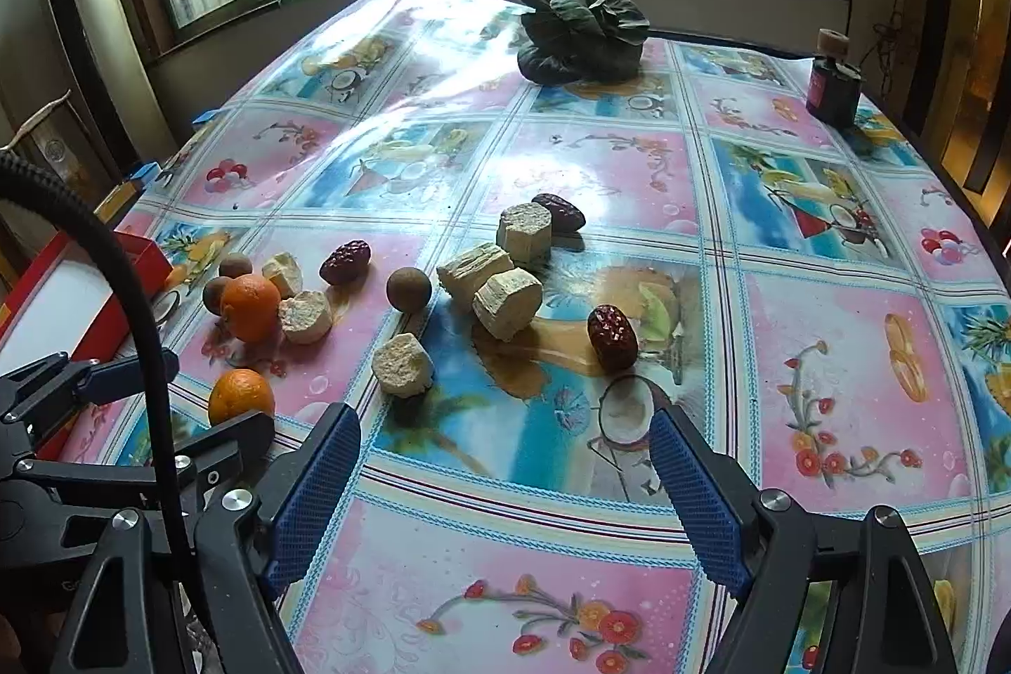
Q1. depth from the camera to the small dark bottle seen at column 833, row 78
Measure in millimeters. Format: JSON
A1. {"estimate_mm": 278}

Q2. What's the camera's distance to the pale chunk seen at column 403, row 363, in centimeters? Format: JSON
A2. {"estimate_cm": 17.1}

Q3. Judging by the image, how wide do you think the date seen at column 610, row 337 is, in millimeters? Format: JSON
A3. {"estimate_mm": 18}

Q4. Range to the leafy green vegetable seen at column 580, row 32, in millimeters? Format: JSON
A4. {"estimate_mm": 359}

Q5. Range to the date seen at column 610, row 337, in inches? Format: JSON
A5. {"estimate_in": 6.5}

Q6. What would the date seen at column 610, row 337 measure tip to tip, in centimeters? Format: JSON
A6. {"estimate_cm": 2.8}

